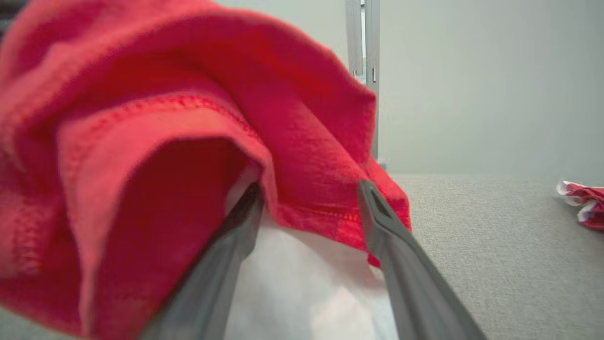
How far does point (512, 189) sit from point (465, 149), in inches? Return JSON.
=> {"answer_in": 14.2}
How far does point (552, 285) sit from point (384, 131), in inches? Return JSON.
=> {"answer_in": 20.4}
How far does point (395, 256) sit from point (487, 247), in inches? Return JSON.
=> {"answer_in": 8.9}
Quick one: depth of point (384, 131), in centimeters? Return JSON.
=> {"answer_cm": 66.2}
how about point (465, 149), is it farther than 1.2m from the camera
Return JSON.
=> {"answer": false}
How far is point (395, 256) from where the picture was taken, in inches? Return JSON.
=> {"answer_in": 2.8}
